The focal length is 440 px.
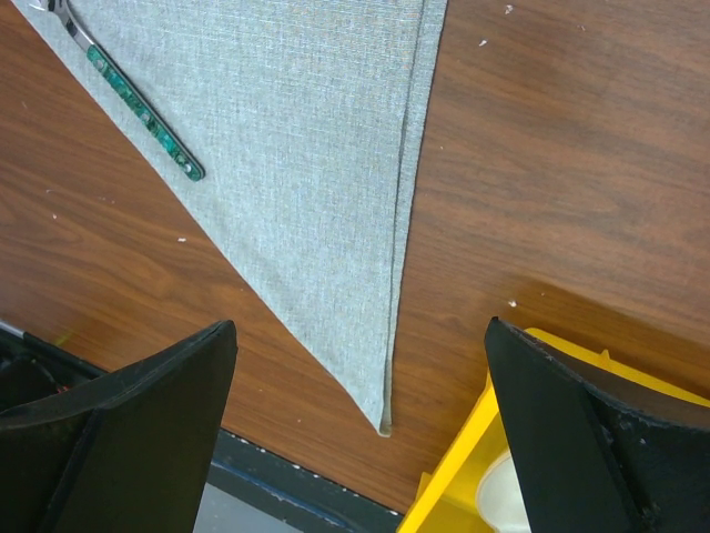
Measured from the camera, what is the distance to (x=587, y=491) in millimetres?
81

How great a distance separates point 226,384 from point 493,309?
0.219m

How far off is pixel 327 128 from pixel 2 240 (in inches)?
16.25

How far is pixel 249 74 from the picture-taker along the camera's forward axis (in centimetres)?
28.7

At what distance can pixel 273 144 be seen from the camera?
1.001ft

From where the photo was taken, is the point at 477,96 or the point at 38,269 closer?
the point at 477,96

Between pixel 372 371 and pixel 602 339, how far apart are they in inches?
6.97

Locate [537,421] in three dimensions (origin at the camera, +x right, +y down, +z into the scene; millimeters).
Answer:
(42, 36, 105)

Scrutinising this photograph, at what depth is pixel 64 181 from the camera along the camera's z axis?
0.394m

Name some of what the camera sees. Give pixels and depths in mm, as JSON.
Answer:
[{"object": "spoon", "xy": [139, 111], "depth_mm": 318}]

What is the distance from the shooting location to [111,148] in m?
0.357

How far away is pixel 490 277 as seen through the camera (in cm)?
29.9

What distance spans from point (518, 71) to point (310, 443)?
15.18 inches

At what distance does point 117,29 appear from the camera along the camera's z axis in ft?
0.980

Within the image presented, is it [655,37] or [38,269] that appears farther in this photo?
[38,269]

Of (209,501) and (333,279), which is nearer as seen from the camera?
(333,279)

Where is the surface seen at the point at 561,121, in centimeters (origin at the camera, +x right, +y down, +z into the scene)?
(11.1, -8.5, 24.2)

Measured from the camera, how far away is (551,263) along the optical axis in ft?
0.921
